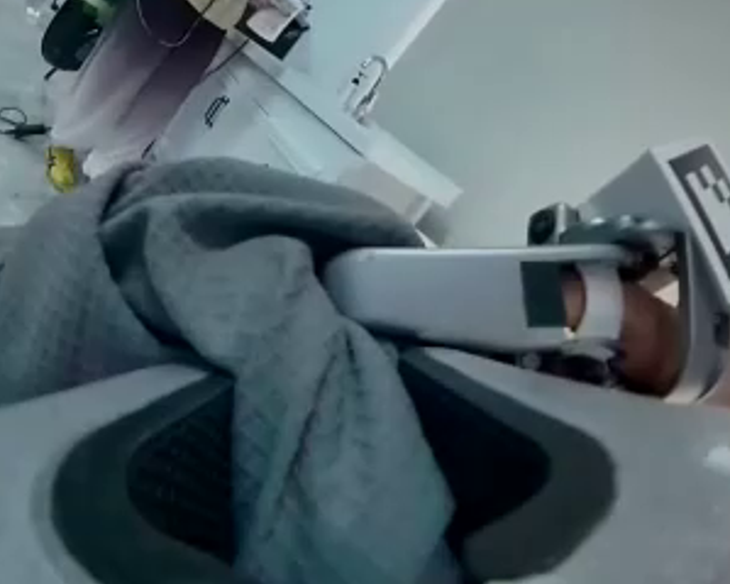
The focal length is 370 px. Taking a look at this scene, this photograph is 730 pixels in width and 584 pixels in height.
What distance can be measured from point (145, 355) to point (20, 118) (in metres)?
1.685

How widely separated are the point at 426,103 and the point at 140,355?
4.912 ft

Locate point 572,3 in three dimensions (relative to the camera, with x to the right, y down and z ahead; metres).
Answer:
(0.823, -1.003, 0.997)

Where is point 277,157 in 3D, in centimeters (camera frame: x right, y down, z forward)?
(-22.1, -32.9, 85.8)

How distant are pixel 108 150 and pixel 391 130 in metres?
1.093

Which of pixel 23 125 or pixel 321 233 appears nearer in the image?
pixel 321 233

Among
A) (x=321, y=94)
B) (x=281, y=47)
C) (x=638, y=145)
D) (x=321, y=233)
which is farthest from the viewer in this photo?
(x=281, y=47)

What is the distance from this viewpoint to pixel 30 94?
43.72 inches

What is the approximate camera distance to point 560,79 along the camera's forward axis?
1.051 meters

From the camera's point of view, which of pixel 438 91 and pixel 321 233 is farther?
pixel 438 91

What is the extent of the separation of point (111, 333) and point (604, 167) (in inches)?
49.63

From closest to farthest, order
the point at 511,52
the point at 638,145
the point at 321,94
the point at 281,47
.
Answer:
the point at 321,94
the point at 638,145
the point at 511,52
the point at 281,47

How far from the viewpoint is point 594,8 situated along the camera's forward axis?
95.7cm

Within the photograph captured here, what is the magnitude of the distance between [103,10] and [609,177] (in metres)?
1.588

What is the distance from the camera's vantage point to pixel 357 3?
1443 millimetres

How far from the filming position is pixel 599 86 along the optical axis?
97.9 centimetres

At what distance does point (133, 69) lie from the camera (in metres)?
0.779

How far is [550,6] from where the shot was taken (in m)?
1.047

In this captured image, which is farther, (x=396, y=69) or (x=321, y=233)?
(x=396, y=69)

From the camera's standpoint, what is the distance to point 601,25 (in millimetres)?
950

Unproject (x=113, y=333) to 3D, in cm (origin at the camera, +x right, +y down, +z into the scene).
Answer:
(-7.5, 1.7, 10.2)

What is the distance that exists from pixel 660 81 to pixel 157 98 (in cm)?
161.2

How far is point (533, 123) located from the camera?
43.74 inches
